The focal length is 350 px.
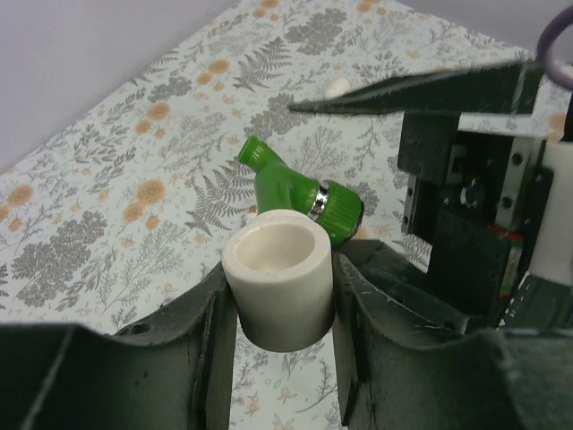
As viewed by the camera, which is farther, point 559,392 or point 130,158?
point 130,158

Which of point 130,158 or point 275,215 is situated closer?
point 275,215

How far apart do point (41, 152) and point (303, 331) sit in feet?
2.21

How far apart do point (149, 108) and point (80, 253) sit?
284 mm

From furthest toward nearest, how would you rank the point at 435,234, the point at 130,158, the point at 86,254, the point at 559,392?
1. the point at 130,158
2. the point at 86,254
3. the point at 435,234
4. the point at 559,392

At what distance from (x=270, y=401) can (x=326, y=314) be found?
13.08 inches

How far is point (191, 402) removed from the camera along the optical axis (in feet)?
0.21

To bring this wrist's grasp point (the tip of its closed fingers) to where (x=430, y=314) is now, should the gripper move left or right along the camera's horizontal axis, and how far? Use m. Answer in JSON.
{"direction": "right", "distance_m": 0.074}

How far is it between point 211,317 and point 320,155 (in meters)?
0.48

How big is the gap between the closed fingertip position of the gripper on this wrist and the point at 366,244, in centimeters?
10.4

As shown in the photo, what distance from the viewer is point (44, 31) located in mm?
532

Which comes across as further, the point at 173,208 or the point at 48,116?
the point at 48,116

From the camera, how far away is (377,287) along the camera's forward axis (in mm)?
202

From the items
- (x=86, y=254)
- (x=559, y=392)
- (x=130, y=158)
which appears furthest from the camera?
(x=130, y=158)

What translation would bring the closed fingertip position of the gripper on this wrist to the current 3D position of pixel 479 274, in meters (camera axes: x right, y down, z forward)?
(0.095, 0.009, 0.023)

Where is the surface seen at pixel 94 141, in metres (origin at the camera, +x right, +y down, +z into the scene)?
(-0.342, -0.128, 0.603)

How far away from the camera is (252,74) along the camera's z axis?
0.65m

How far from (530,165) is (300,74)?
21.67 inches

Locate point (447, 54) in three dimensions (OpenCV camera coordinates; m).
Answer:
(0.285, -0.297, 0.639)

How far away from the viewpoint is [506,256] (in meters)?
0.16

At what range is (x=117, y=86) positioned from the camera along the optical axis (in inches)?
26.20

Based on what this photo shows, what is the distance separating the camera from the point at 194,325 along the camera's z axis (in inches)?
3.01

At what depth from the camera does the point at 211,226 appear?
0.51m

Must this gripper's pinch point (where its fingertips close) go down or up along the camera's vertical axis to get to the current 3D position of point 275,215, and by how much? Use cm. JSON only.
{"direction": "up", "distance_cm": 2.0}

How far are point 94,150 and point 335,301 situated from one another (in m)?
0.61

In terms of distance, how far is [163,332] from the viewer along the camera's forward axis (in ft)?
0.23

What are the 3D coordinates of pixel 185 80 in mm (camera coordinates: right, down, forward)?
(-200, -256, 659)
